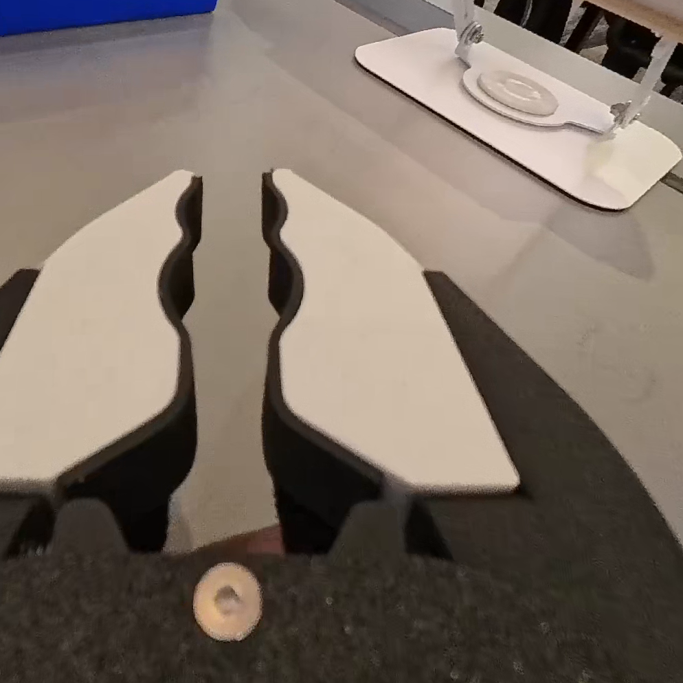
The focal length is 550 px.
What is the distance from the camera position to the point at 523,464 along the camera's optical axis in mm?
75

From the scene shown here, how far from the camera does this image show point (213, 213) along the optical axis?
262 mm

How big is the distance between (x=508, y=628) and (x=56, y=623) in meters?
0.04

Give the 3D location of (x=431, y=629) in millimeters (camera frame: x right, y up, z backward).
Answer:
(7, -23, -57)

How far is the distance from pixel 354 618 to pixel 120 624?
2.0 centimetres

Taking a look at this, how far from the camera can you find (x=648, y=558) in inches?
2.74

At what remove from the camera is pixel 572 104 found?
459 mm

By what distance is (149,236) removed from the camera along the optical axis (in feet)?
0.31

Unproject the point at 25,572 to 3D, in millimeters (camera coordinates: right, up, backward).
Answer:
(-30, -21, -52)

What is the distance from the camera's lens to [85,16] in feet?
1.05

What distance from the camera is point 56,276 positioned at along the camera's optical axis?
85 millimetres

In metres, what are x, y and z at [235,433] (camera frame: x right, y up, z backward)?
(-0.039, -0.030, -0.201)

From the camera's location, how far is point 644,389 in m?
0.28

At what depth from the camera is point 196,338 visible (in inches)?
8.56
